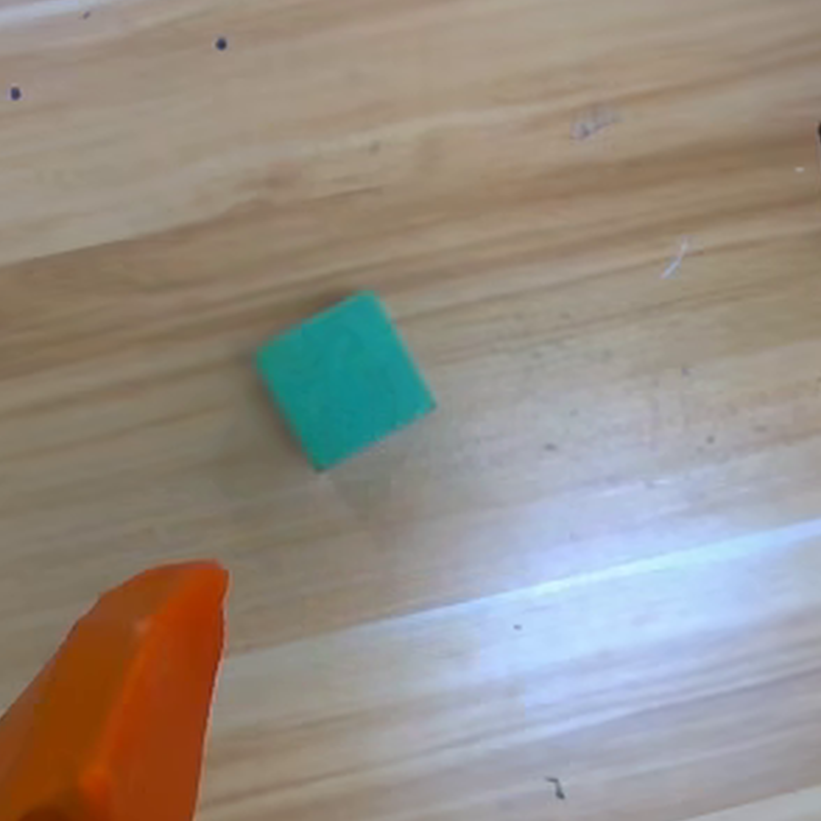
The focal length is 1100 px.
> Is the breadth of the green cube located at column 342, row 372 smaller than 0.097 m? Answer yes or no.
Yes.
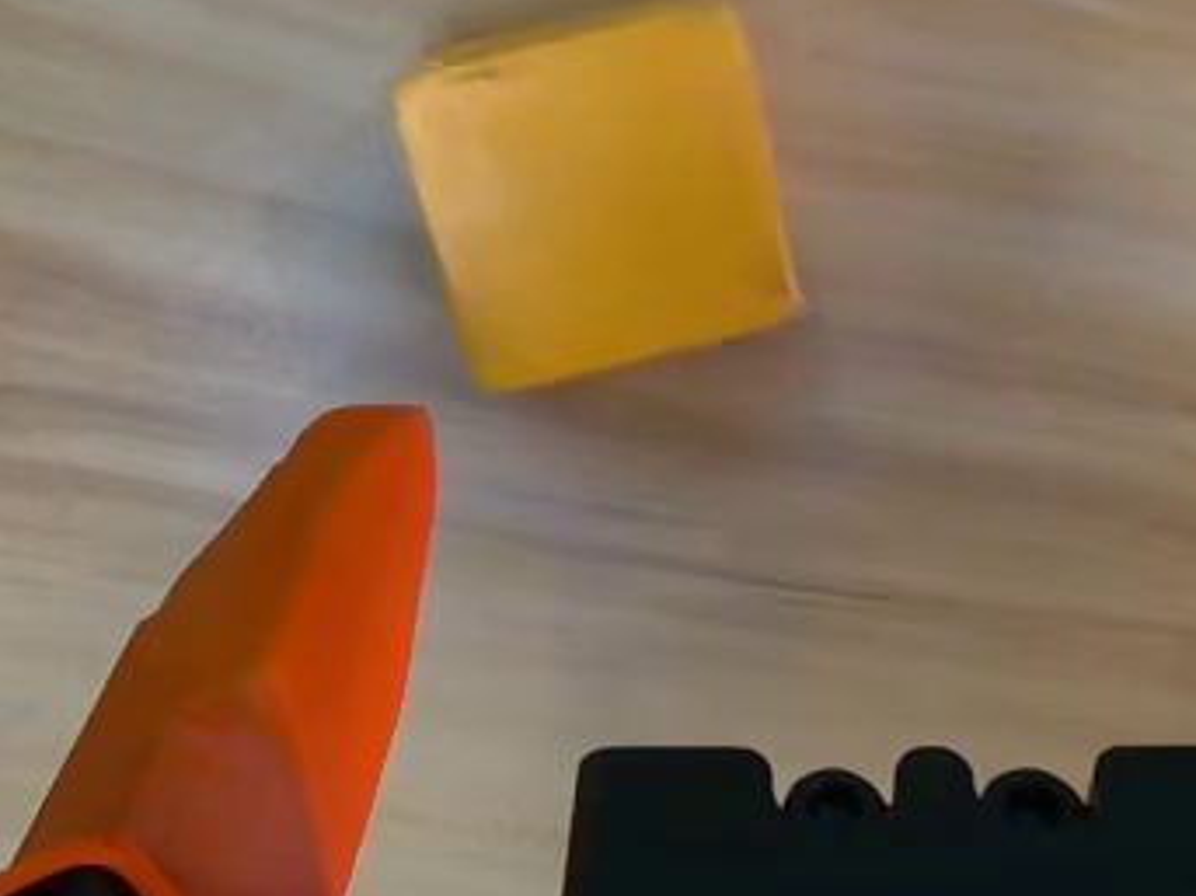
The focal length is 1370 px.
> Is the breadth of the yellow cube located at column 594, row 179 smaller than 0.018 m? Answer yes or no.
No.
